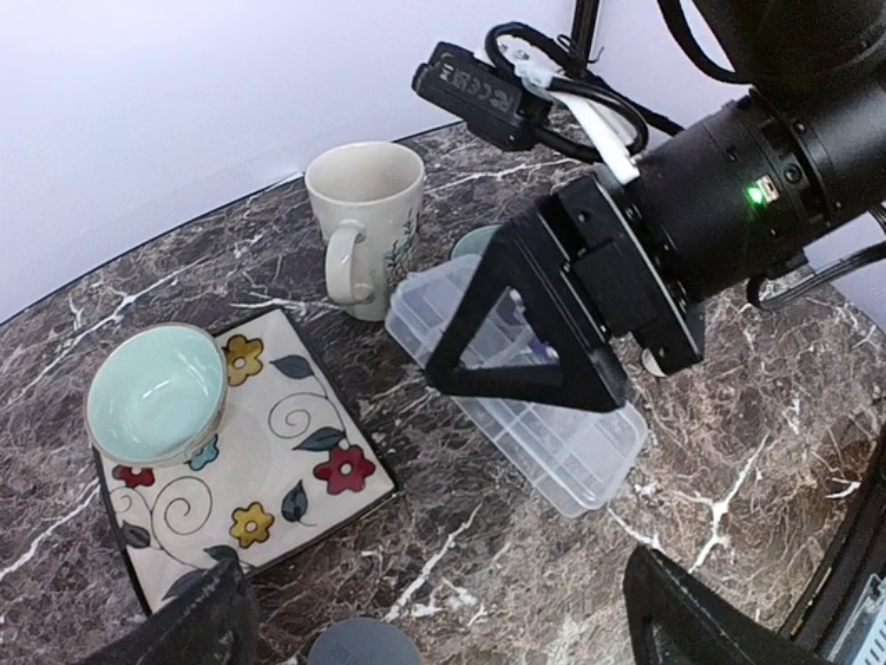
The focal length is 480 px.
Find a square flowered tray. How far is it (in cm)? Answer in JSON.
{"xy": [291, 470], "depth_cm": 33.0}
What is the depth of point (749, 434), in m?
0.357
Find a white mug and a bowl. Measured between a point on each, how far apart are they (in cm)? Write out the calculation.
White mug: pixel (364, 186), depth ≈ 39.3 cm
Bowl: pixel (155, 401), depth ≈ 32.8 cm
Difference in the image plane ≈ 24.0 cm
Depth difference = 39.3 − 32.8 = 6.5 cm
Total distance = √(difference in the image plane² + depth difference²) = √(24.0² + 6.5²) = 24.9 cm
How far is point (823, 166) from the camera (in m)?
0.101
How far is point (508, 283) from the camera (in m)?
0.144
